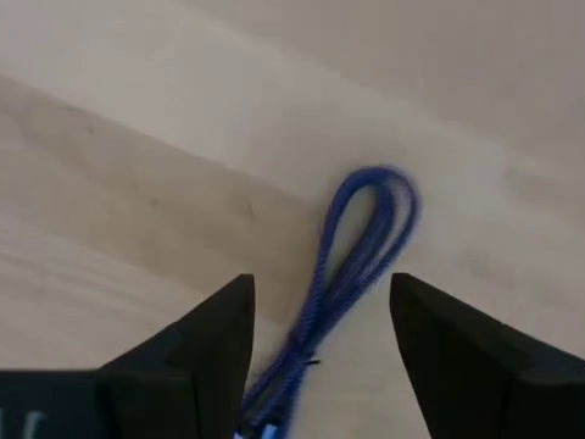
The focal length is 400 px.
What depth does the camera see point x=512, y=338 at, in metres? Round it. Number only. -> 0.07
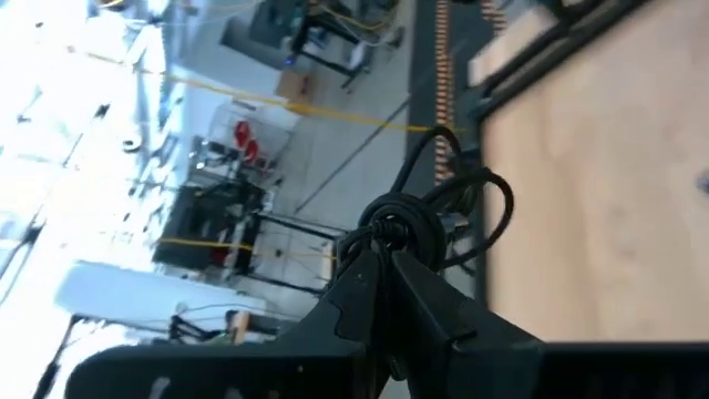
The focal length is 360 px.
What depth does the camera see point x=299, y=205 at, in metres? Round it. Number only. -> 4.95
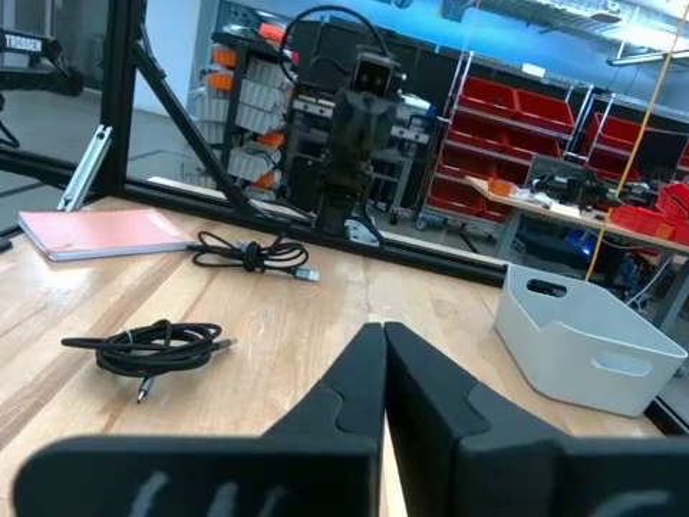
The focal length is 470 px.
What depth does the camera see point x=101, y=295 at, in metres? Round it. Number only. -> 0.44
